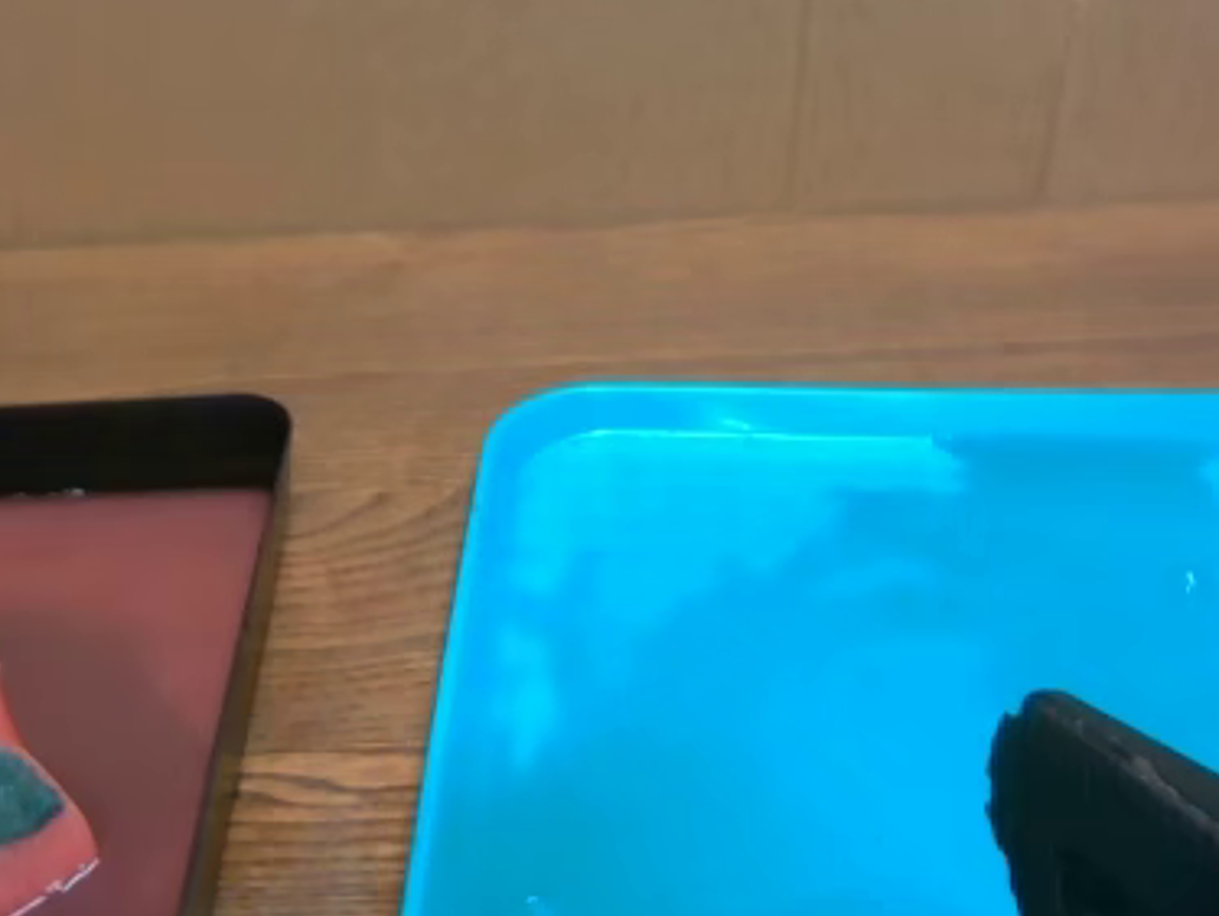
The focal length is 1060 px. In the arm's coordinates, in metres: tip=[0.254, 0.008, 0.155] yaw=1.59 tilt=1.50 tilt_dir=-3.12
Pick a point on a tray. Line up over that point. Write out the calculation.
Tray: pixel (790, 572)
Spot straight below the gripper: below the image
Error right in the image ~ 0.095 m
Error up in the image ~ 0.203 m
Image right, in the arm's axes = (cos(yaw), sin(yaw)) = (cos(1.59), sin(1.59)) = (-0.019, 1.000)
Image up, in the arm's axes = (-sin(yaw), cos(yaw)) = (-1.000, -0.019)
Move = error right * image right + error up * image up = 0.095 * (-0.019, 1.000) + 0.203 * (-1.000, -0.019) = (-0.205, 0.091) m
Goal = tip + move = (0.254, 0.008) + (-0.205, 0.091) = (0.049, 0.099) m
Distance to move = sqrt((-0.205)**2 + 0.091**2) = 0.224 m
Lined up before the move (within 0.02 m)? 0.224 >= 0.02, so no
